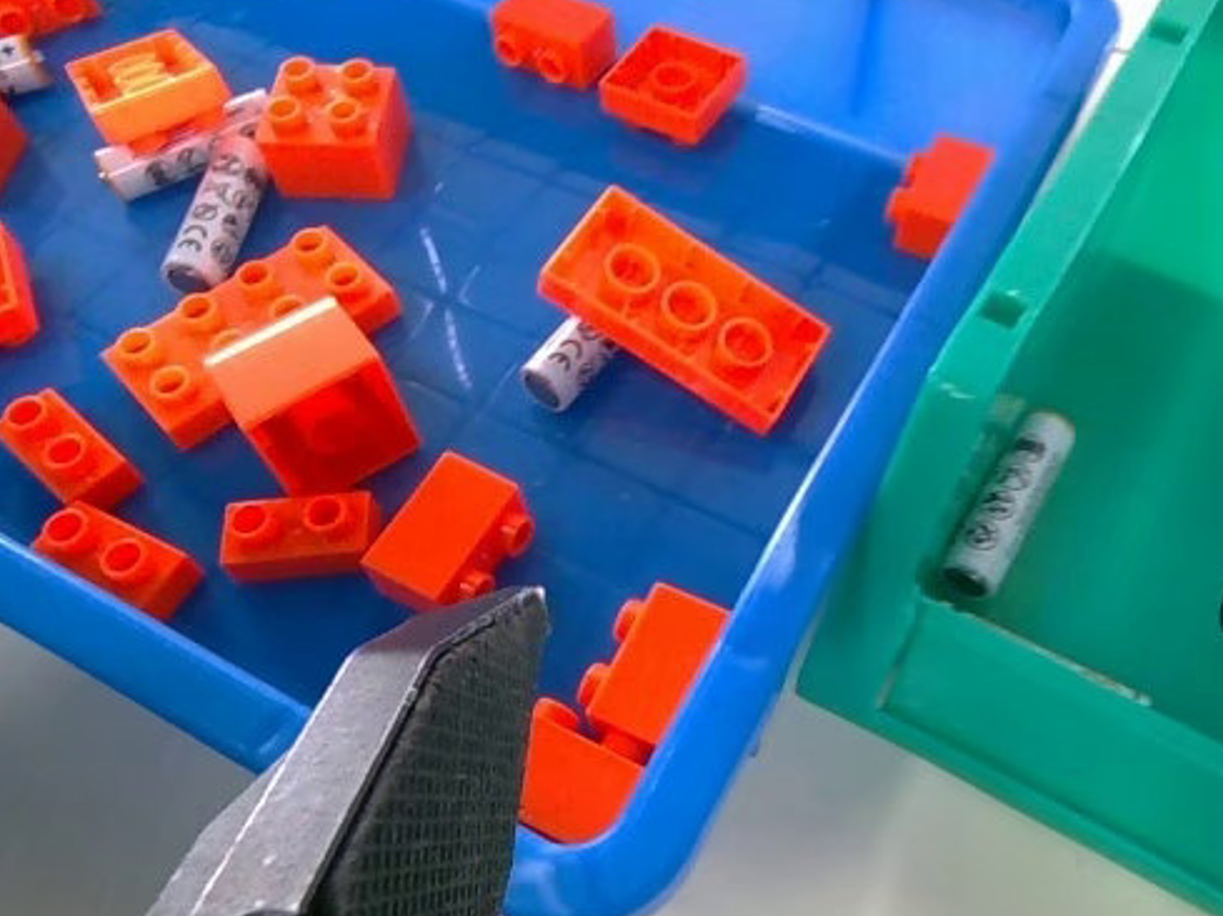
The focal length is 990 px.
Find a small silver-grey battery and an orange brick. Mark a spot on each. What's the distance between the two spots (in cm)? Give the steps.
Small silver-grey battery: at (986, 549), depth: about 21.4 cm
Orange brick: at (41, 426), depth: about 21.7 cm
Offset across the image: about 21.0 cm
Depth offset = 21.7 - 21.4 = 0.3 cm
Distance = sqrt(offset across the image^2 + depth offset^2) = sqrt(21.0^2 + 0.3^2) = 21.0 cm
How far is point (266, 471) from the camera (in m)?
0.226
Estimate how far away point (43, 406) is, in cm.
21.9
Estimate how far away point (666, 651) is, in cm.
18.8
